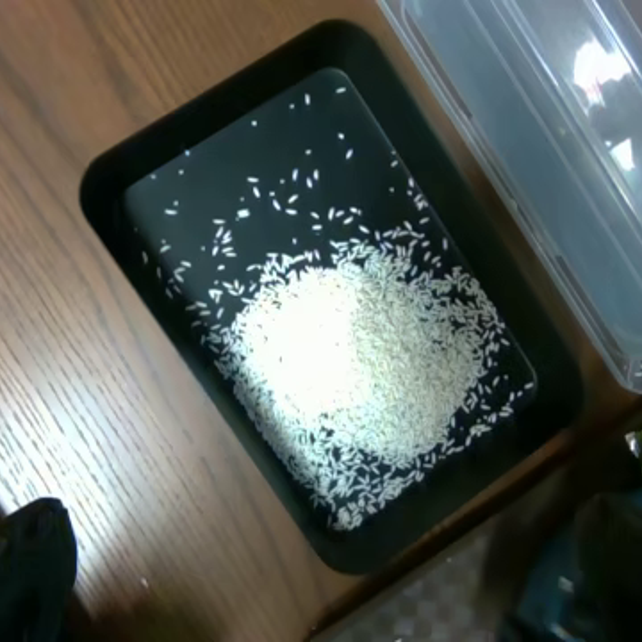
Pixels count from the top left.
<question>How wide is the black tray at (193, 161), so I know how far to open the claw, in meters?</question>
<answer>0.200</answer>
